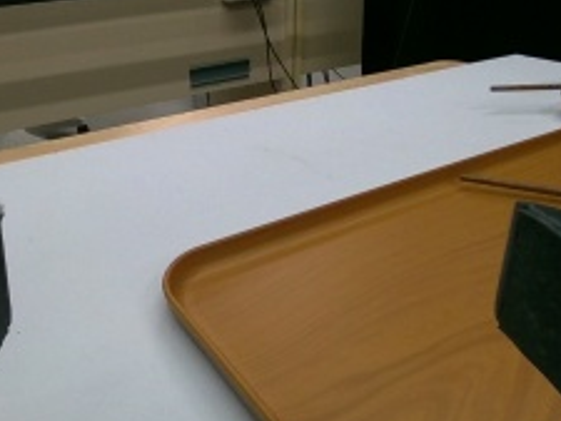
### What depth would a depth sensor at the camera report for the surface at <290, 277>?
282 mm.

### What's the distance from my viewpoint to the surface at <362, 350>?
236 mm.

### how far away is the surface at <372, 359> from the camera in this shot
231 mm.

